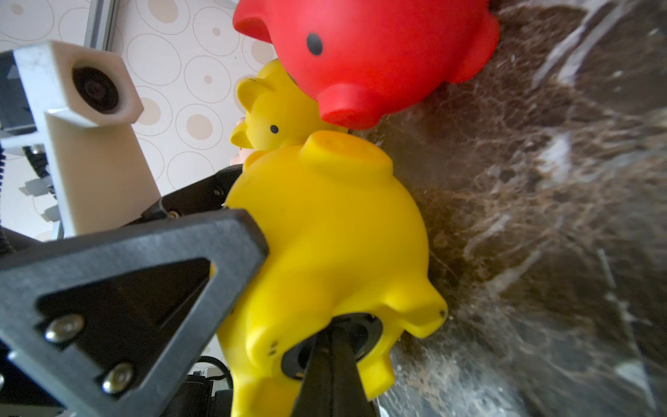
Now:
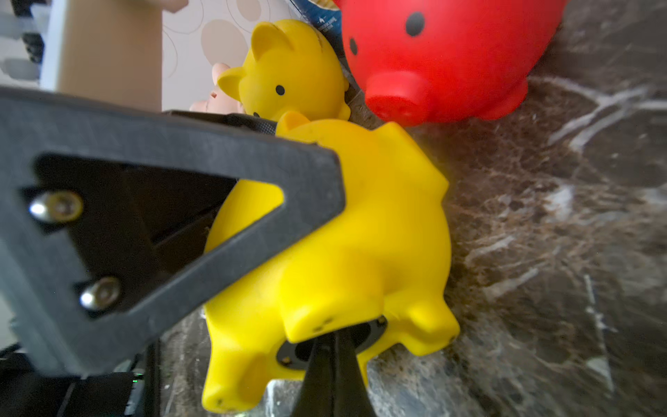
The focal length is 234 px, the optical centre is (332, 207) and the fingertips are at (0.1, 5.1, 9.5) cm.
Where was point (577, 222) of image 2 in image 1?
[580, 179]
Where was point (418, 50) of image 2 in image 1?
[330, 64]
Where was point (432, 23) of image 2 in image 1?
[326, 36]
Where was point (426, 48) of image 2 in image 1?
[335, 59]
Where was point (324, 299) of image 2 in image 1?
[262, 329]
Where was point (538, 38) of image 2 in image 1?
out of view
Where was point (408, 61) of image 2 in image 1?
[331, 76]
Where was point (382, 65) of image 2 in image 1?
[316, 86]
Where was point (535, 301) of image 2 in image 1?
[542, 292]
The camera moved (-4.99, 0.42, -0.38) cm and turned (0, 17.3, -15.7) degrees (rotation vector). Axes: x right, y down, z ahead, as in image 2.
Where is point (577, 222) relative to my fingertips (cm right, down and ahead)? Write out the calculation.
Match in image 1: (580, 179)
Lens distortion: small
Corrected for the turn = (580, 179) rotated by (0, -17.3, 15.7) degrees = (463, 230)
Shift in x = 463 - 577 = -114 px
Pixels from centre = 463 - 332 = 131 px
Depth = (focal length · move right - pixels from centre · move ahead) / shift = (234 · (-4.99) - 131 · (-0.38)) / (-114) = (-1167.66 - (-49.78)) / (-114) = -1117.88 / (-114) = 9.8 cm
Right of the camera = (x - centre x) · depth / focal length = (577 - 332) · 9.8 / 234 = 10.3 cm
Down from the camera = (y - centre y) · depth / focal length = (222 - 207) · 9.8 / 234 = 0.6 cm
From the fingertips = (right, down, depth) - fingertips = (10.3, 0.6, 9.8) - (0.1, 5.1, 9.5) = (10.2, -4.5, 0.3) cm
Would closing now pinch that exact spot? no
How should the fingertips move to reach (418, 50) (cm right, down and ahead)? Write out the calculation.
Match in image 1: (330, 64)
Lens distortion: small
Corrected for the turn = (330, 64) rotated by (0, -17.3, 15.7) degrees = (299, 56)
Shift in x = 299 - 418 = -119 px
Pixels from centre = 299 - 332 = -33 px
Depth = (focal length · move right - pixels from centre · move ahead) / shift = (234 · (-4.99) - (-33) · (-0.38)) / (-119) = (-1167.66 - 12.54) / (-119) = -1180.2 / (-119) = 9.9 cm
Right of the camera ≈ 3.7 cm
Down from the camera ≈ -6.2 cm
From the fingertips = (right, down, depth) - fingertips = (3.7, -6.2, 9.9) - (0.1, 5.1, 9.5) = (3.6, -11.3, 0.4) cm
Would closing now pinch that exact spot? no
